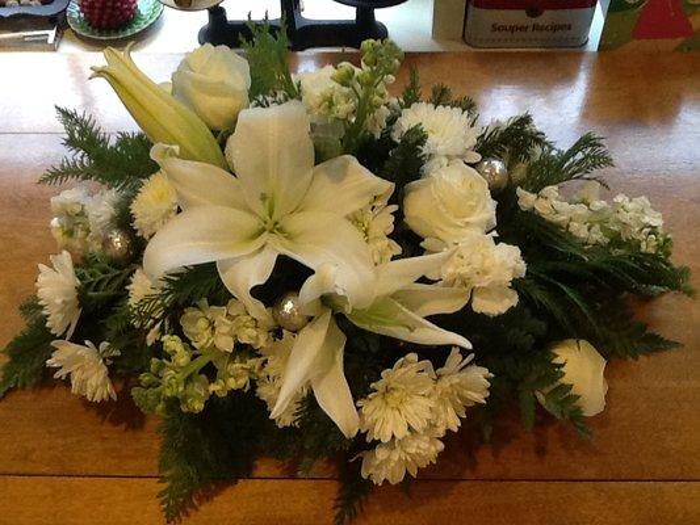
**For this image, determine the depth of the evergreen cedar sprig seen at (100, 155). [m]**
~0.922 meters

**Let me check the distance from the white lily flower seen at (267, 209) to point (1, 213). [m]**
~0.367 meters

**What's the camera depth reading for the lily petal seen at (403, 324), in m?**
~0.790 meters

**So which is further, the white lily flower seen at (267, 209) or point (1, 213)?**
point (1, 213)

**the green leaf seen at (208, 448) further than 1.3 meters from cam
(Y/N)**
N

**In this picture, how far from the camera is the white stock flower seen at (599, 217), in m?**
~0.931 meters

**How much is the distance from point (180, 353) to the green leaf seen at (208, 448), in m?**
~0.103 meters

